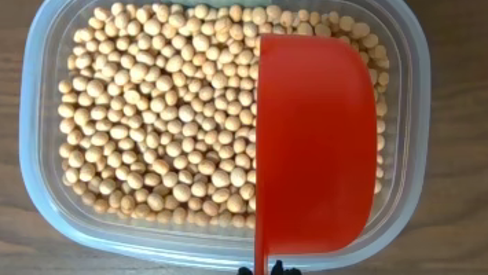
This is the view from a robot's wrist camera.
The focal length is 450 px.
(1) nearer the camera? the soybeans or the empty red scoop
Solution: the empty red scoop
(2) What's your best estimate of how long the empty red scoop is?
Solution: around 53 millimeters
